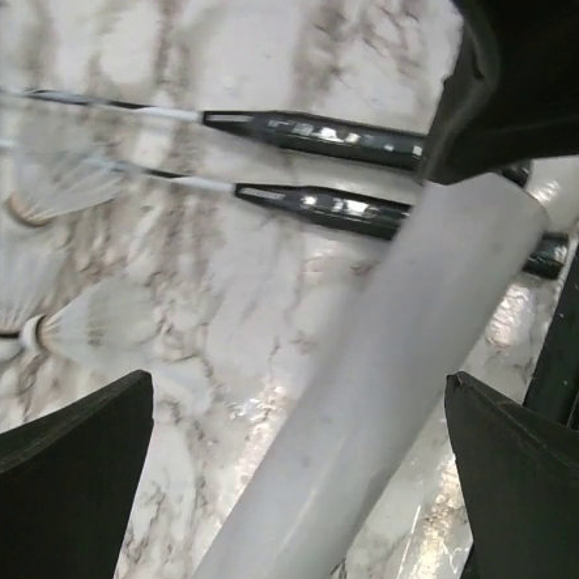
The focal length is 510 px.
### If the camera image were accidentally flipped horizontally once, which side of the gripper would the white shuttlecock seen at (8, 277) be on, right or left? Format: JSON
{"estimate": "right"}

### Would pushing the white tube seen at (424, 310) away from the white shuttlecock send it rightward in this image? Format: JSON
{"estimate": "yes"}

